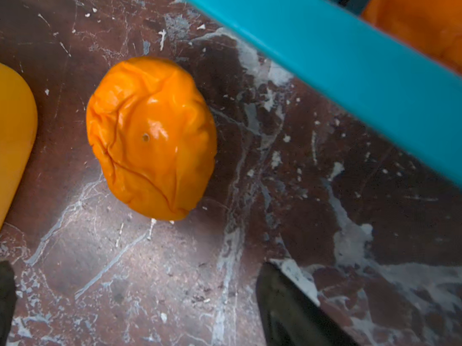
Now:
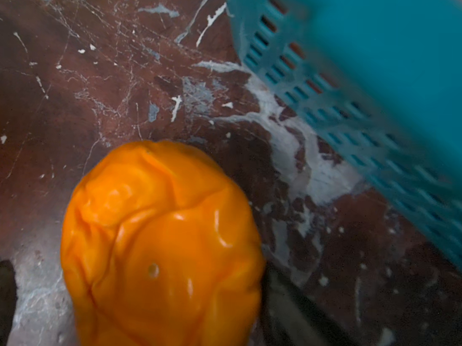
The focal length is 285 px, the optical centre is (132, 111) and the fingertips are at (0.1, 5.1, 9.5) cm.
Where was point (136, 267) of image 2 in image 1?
[133, 137]
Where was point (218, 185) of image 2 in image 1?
[171, 72]
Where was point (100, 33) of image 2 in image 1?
out of view
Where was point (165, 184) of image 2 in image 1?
[139, 79]
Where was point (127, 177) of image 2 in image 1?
[116, 80]
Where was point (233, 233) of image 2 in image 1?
[183, 98]
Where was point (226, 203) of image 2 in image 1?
[177, 81]
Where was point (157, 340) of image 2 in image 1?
[151, 172]
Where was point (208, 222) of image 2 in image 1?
[169, 96]
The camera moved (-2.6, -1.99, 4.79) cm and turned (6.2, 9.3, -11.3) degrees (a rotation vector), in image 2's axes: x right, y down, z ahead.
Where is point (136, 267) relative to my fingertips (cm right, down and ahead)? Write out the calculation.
Same point in image 1: (133, 137)
Lens distortion: small, but non-square pixels can throw off triangulation
Depth by eye ≈ 8.0 cm
Right of the camera ≈ 0.1 cm
Down from the camera ≈ 4.1 cm
Offset = (right, down, depth) - fingertips = (0.1, 4.1, 8.0) - (0.1, 5.1, 9.5) = (0.0, -1.0, -1.5) cm
If I closed now, would that point be between the fingertips? maybe
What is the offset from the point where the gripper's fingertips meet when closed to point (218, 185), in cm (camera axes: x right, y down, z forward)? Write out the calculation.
Same point in image 1: (171, 72)
Lens distortion: small
With the camera's turn undone = (171, 72) rotated by (-6.2, -9.3, 11.3) degrees = (128, 107)
Shift in x = 128 - 218 = -90 px
Pixels from centre = 128 - 132 = -4 px
Depth = (focal length * move right - pixels from centre * move ahead) / shift = (285 * (-2.6) - (-4) * 4.79) / (-90) = (-741 - (-19.16)) / (-90) = -721.84 / (-90) = 8.0 cm
Right of the camera ≈ 2.4 cm
Down from the camera ≈ 1.9 cm
Offset = (right, down, depth) - fingertips = (2.4, 1.9, 8.0) - (0.1, 5.1, 9.5) = (2.3, -3.2, -1.5) cm
If I closed now, would that point be between the fingertips? no
